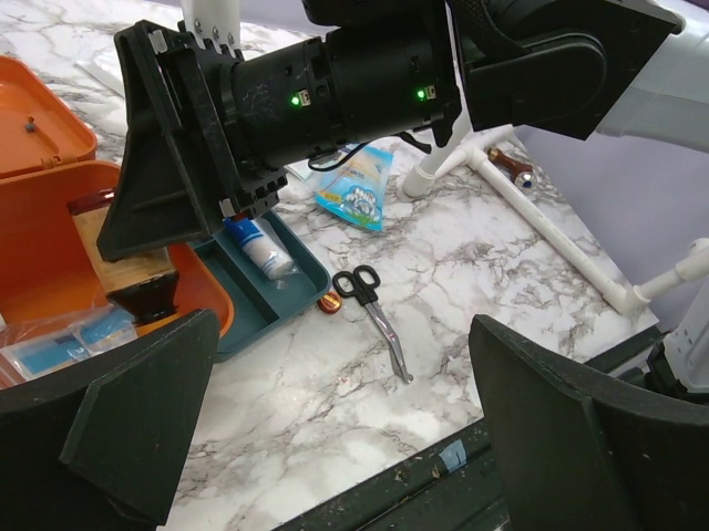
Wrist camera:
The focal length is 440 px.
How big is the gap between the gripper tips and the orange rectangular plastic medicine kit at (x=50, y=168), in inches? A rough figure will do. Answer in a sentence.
From the end effector fingertips to the orange rectangular plastic medicine kit at (x=50, y=168) it is 10in.
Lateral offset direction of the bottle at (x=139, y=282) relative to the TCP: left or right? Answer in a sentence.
Compared with the jaws, the bottle at (x=139, y=282) is off to the left.
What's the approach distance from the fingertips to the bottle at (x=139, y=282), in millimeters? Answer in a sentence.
Counting only the direction the gripper points, the bottle at (x=139, y=282) is ahead of the jaw tips by 75mm.
